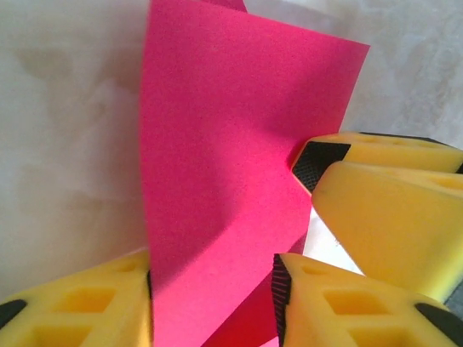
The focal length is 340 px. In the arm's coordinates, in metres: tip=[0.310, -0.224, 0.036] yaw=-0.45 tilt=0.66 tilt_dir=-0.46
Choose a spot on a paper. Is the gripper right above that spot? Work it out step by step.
Paper: at (241, 85)
Going straight down, the gripper lands at: (186, 234)
Error right in the picture ≈ 0.021 m
Error up in the picture ≈ 0.044 m
Picture right, in the arm's axes = (cos(yaw), sin(yaw)) = (cos(-0.45), sin(-0.45)) = (0.900, -0.435)
Picture up, in the arm's axes = (-sin(yaw), cos(yaw)) = (0.435, 0.900)
Move = error right × picture right + error up × picture up = 0.021 × (0.900, -0.435) + 0.044 × (0.435, 0.900) = (0.038, 0.030) m
Goal = tip + move = (0.310, -0.224) + (0.038, 0.030) = (0.348, -0.194) m
Length of the move = √(0.038² + 0.030²) = 0.048 m
Lined up (within 0.02 m)? 0.048 ≥ 0.02, so no
